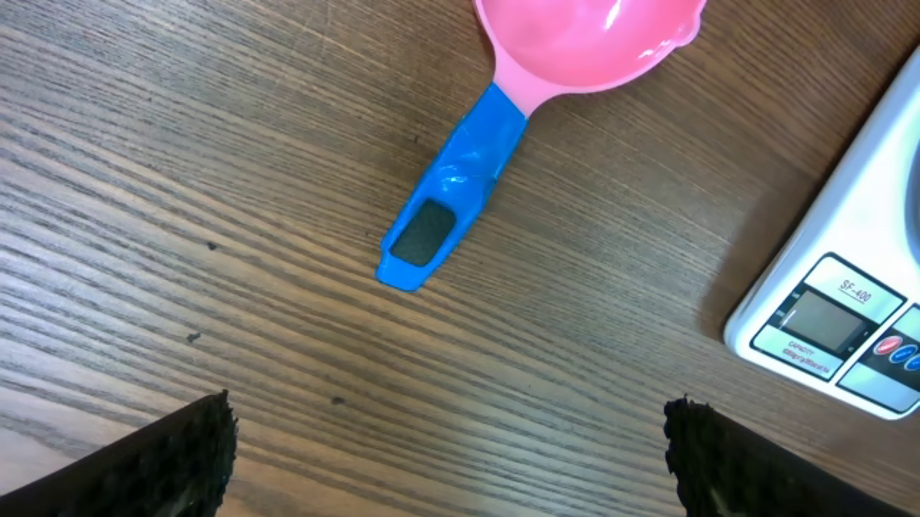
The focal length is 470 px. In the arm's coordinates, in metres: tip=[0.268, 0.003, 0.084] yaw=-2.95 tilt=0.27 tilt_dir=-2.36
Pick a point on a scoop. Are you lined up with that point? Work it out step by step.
Scoop: at (495, 122)
Going straight down, the gripper lands at: (407, 278)
Offset right in the picture ~ 0.027 m
Offset up in the picture ~ 0.057 m
Picture right, in the arm's axes = (cos(yaw), sin(yaw)) = (cos(-2.95), sin(-2.95)) = (-0.982, -0.190)
Picture up, in the arm's axes = (-sin(yaw), cos(yaw)) = (0.190, -0.982)
Move = offset right * picture right + offset up * picture up = 0.027 * (-0.982, -0.190) + 0.057 * (0.190, -0.982) = (-0.016, -0.061) m
Goal = tip + move = (0.268, 0.003) + (-0.016, -0.061) = (0.252, -0.058) m
Length of the move = sqrt((-0.016)**2 + (-0.061)**2) = 0.063 m
Lined up (within 0.02 m)? 0.063 >= 0.02, so no
